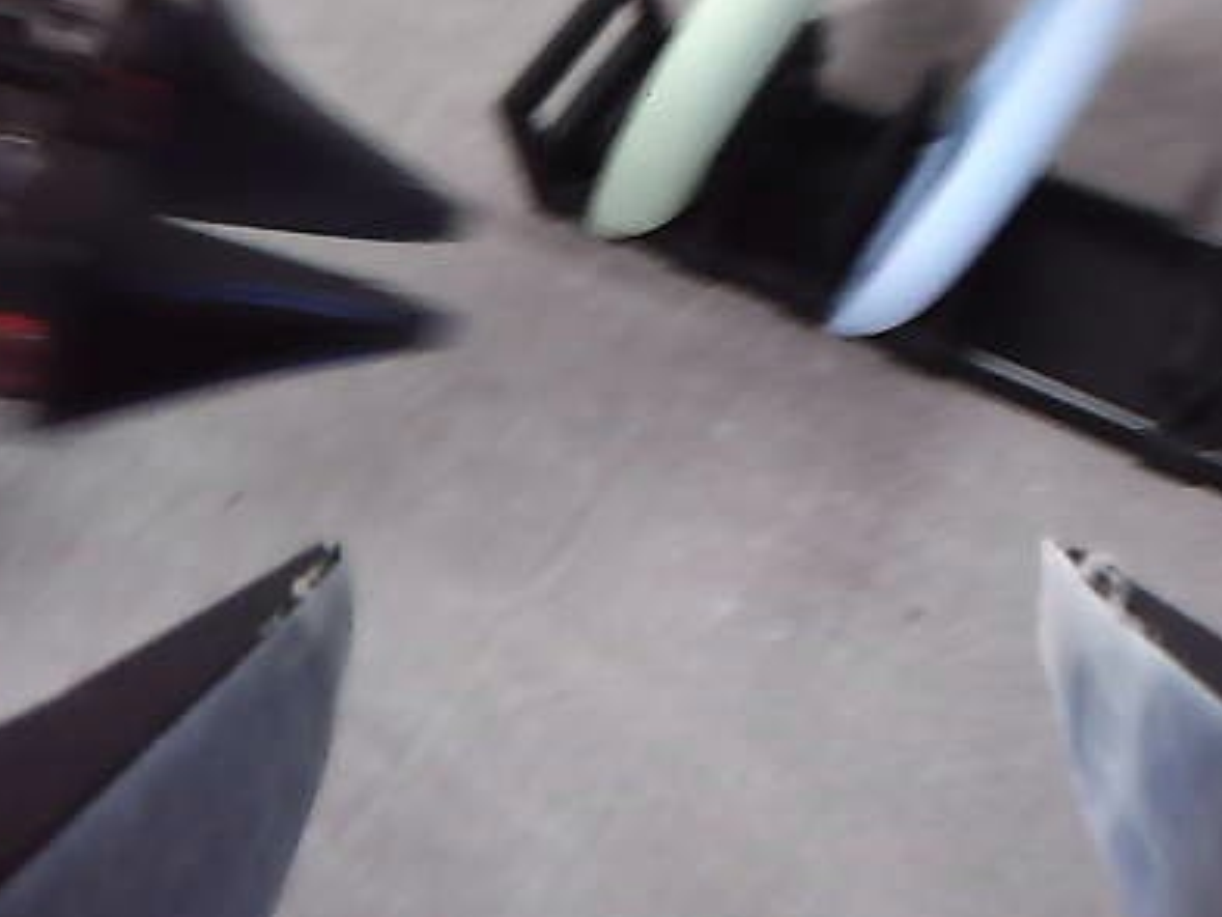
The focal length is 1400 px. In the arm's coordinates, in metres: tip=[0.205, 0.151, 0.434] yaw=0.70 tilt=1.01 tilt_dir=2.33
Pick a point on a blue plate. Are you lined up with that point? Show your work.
Blue plate: at (1009, 132)
Going straight down, the gripper lands: below the picture
Offset right in the picture ≈ 0.074 m
Offset up in the picture ≈ 0.284 m
Picture right, in the arm's axes = (cos(yaw), sin(yaw)) = (cos(0.70), sin(0.70)) = (0.765, 0.644)
Picture up, in the arm's axes = (-sin(yaw), cos(yaw)) = (-0.644, 0.765)
Move = offset right × picture right + offset up × picture up = 0.074 × (0.765, 0.644) + 0.284 × (-0.644, 0.765) = (-0.126, 0.265) m
Target = tip + move = (0.205, 0.151) + (-0.126, 0.265) = (0.079, 0.416) m
Length of the move = √((-0.126)² + 0.265²) = 0.293 m
Lined up (within 0.02 m)? 0.293 ≥ 0.02, so no
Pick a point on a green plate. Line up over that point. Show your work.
Green plate: at (726, 38)
Going straight down, the gripper lands: below the picture
Offset right in the picture ≈ -0.023 m
Offset up in the picture ≈ 0.354 m
Picture right, in the arm's axes = (cos(yaw), sin(yaw)) = (cos(0.70), sin(0.70)) = (0.765, 0.644)
Picture up, in the arm's axes = (-sin(yaw), cos(yaw)) = (-0.644, 0.765)
Move = offset right × picture right + offset up × picture up = -0.023 × (0.765, 0.644) + 0.354 × (-0.644, 0.765) = (-0.246, 0.256) m
Target = tip + move = (0.205, 0.151) + (-0.246, 0.256) = (-0.041, 0.407) m
Length of the move = √((-0.246)² + 0.256²) = 0.355 m
Lined up already (within 0.02 m)? 0.355 ≥ 0.02, so no
